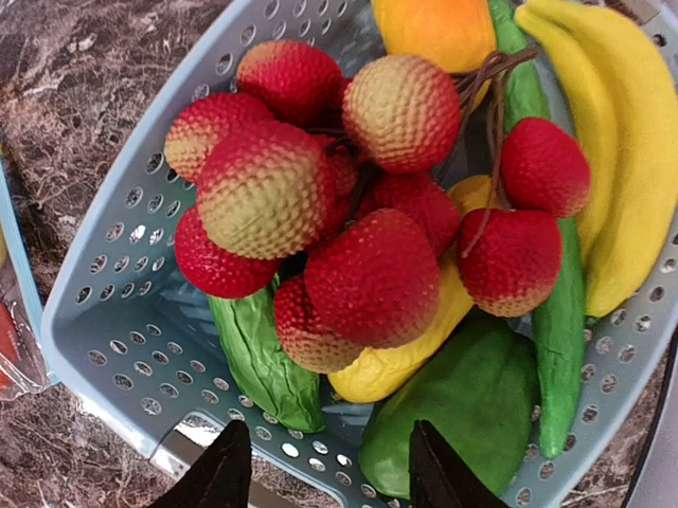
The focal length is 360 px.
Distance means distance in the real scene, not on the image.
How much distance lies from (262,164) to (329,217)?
22 mm

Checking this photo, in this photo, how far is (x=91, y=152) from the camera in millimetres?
192

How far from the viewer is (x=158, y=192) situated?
13.1 cm

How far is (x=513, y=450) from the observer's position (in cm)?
11.9

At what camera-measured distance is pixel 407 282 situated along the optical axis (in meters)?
0.091

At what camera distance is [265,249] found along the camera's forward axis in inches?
3.42

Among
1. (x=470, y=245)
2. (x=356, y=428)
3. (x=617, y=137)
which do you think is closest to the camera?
(x=470, y=245)

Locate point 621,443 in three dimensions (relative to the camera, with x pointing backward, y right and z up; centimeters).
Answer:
(-18.2, 21.6, -14.0)

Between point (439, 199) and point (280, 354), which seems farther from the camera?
point (280, 354)

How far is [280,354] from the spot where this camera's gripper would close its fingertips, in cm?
5.5

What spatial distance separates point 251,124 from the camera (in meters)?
0.087

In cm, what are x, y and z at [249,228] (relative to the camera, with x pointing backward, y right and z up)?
(-8.1, -1.8, 0.6)

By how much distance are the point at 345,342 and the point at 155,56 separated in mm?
207

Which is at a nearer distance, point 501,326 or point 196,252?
point 196,252

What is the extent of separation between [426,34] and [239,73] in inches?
3.30

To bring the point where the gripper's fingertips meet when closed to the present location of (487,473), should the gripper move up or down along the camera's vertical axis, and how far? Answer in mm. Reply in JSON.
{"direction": "down", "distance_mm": 34}

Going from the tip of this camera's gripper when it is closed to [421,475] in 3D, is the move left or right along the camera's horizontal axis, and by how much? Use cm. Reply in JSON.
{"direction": "right", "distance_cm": 2.3}

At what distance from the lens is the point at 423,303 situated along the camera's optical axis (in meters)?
0.094

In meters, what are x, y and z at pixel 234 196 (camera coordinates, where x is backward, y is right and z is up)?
(-0.078, -0.021, 0.013)

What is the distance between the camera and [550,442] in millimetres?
115

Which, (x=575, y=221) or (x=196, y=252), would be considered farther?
(x=575, y=221)

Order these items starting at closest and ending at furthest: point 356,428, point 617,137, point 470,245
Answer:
point 470,245, point 617,137, point 356,428

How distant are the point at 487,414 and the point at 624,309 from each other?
3.19 inches

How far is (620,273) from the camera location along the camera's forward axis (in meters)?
0.119

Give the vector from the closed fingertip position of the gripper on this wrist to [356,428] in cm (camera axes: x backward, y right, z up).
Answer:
(-9.1, 1.5, -4.4)

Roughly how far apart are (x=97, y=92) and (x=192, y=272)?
0.175 meters

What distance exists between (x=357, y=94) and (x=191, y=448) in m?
0.133
